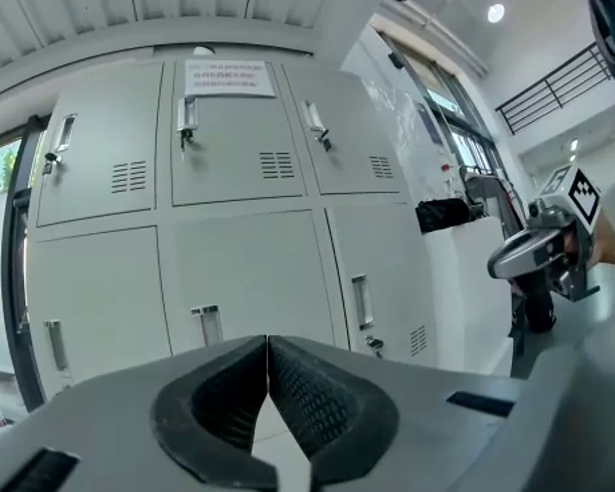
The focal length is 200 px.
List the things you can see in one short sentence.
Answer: I can see lockers with handles and keys, a paper notice, a black gripper, a second handheld device, a black bag and a railing.
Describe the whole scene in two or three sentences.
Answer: A black two-fingered gripper points toward a bank of pale grey lockers, some with keys in their locks and one with a paper notice at the top. To the right, a hand holds a device with a black-and-white marker, near a white surface with a dark bag on it. Windows and an upper level with a black railing are visible in the background.
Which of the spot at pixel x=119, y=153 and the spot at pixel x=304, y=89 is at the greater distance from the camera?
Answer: The spot at pixel x=304, y=89
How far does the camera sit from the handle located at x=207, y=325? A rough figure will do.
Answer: About 0.30 m
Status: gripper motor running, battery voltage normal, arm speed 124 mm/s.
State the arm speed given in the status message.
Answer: The arm speed is 124 mm/s.
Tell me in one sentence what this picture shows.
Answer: A wide-angle view from a gripper shows a bank of light grey metal lockers, with another handheld device off to the right.
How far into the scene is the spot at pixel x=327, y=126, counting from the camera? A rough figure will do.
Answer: About 0.48 m
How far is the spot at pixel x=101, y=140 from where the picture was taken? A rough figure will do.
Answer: About 0.25 m
